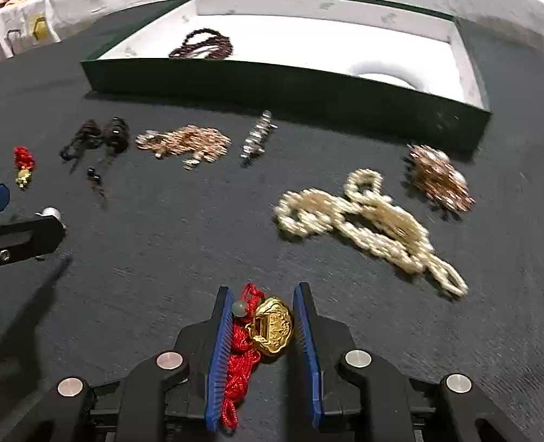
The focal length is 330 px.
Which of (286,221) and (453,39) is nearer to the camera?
(286,221)

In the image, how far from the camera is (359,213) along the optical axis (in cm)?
15.4

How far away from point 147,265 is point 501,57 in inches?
17.24

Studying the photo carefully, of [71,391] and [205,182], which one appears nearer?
[71,391]

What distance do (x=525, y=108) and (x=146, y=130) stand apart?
1.051ft

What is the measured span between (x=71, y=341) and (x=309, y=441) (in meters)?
0.111

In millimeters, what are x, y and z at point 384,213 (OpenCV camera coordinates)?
(52, -3, 148)

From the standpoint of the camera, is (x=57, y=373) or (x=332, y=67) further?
(x=332, y=67)

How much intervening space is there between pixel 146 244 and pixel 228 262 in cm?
4.4

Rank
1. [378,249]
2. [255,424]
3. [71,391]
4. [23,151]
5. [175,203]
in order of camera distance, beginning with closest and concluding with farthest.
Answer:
[71,391] < [255,424] < [378,249] < [175,203] < [23,151]

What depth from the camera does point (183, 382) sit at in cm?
7.3

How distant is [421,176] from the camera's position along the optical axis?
6.59 inches

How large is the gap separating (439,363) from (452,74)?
0.818ft

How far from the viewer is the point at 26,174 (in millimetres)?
193

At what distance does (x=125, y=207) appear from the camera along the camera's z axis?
0.173 meters

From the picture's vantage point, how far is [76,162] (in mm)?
202

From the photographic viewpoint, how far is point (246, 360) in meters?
0.116

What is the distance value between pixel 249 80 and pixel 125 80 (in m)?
0.113

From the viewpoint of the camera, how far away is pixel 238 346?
0.383 feet

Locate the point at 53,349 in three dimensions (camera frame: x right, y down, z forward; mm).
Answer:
(-102, 61, 123)

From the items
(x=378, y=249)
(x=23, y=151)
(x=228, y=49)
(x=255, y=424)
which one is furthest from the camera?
(x=228, y=49)

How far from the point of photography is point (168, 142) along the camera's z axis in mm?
196

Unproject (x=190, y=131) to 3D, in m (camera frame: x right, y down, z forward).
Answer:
(-0.051, -0.055, 0.197)
